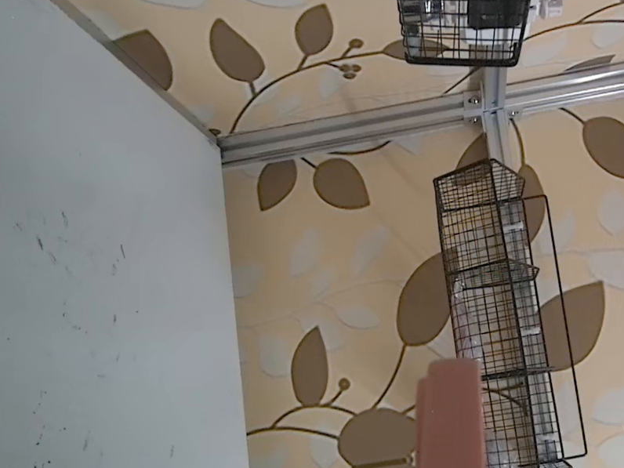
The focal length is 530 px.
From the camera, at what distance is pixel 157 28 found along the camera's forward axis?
26.63 inches

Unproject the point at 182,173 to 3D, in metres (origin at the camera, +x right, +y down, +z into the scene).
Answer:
(-0.148, -0.062, 0.732)

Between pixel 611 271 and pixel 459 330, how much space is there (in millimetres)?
268

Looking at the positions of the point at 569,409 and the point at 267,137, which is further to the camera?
the point at 267,137

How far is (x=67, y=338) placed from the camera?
0.49 metres

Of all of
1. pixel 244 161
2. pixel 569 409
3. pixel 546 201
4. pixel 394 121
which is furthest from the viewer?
pixel 244 161

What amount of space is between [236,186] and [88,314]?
425 mm

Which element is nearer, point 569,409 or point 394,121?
point 569,409

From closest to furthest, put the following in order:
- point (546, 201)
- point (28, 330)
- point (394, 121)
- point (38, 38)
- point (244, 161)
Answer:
point (28, 330) → point (38, 38) → point (546, 201) → point (394, 121) → point (244, 161)

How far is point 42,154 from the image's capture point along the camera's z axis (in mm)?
524

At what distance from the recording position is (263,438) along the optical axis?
0.80 meters

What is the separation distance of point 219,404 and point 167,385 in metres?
0.11

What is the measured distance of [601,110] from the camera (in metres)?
0.76

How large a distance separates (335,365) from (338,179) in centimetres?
27.4

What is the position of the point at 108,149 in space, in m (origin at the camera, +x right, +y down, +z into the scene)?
(-0.188, -0.070, 0.606)

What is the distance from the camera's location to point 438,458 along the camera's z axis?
3.15 inches

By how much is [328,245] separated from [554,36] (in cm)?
42.7

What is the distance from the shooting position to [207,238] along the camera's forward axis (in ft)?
2.47

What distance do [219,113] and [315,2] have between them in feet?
0.83

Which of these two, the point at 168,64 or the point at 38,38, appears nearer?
the point at 38,38

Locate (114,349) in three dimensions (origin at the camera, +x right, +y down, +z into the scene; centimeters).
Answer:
(-17.5, 10.5, 54.0)

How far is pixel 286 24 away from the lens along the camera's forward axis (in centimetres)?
67.3

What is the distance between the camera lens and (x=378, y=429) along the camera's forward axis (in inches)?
29.46
